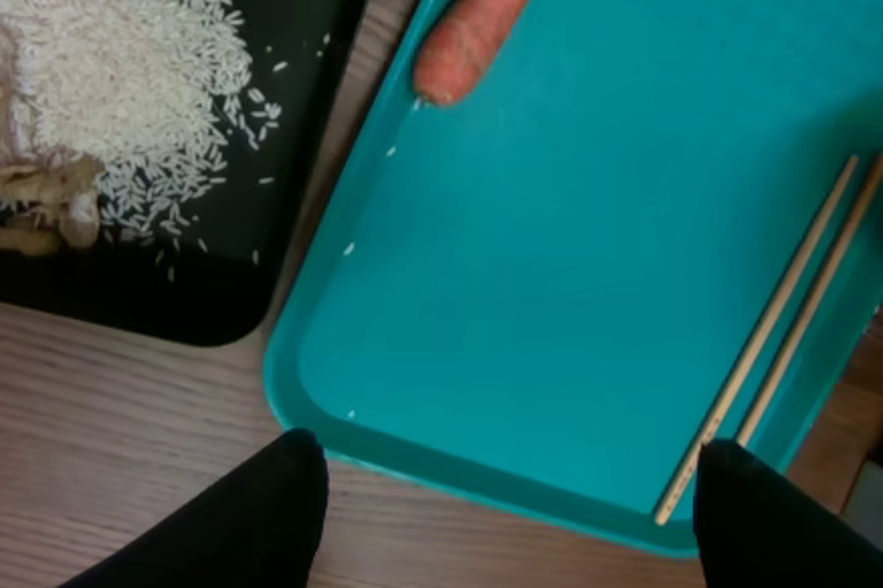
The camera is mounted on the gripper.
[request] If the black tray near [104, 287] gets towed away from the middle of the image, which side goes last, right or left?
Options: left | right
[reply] right
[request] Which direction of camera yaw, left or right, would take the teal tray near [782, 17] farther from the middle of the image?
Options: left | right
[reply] left
